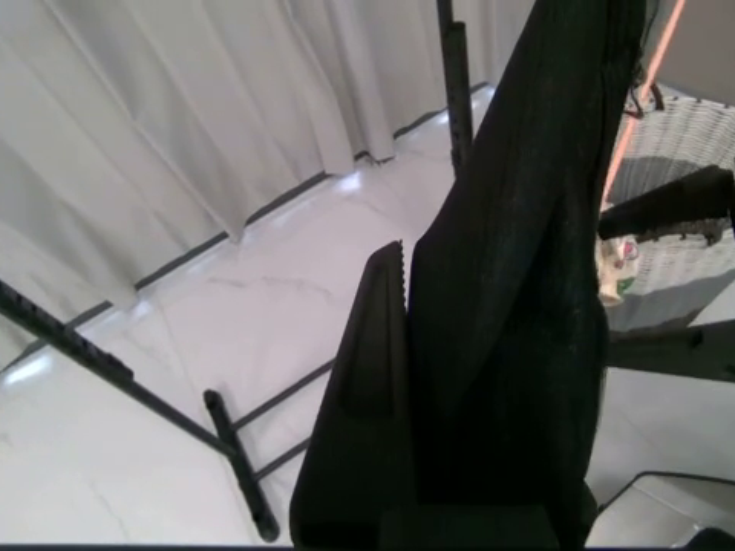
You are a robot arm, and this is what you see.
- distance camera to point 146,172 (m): 1.369
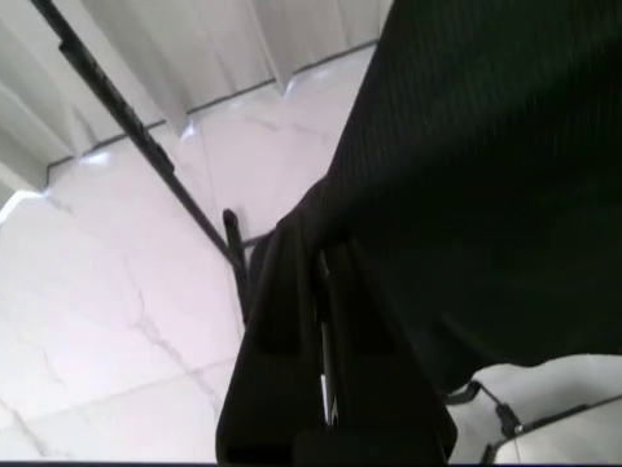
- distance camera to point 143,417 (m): 1.008
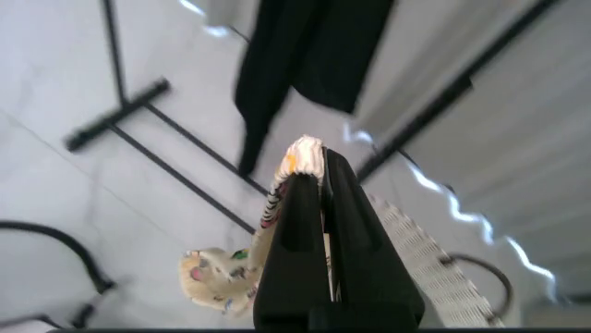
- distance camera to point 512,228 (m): 1.296
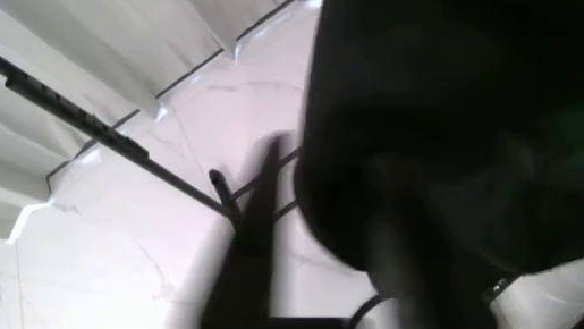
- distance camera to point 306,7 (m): 1.451
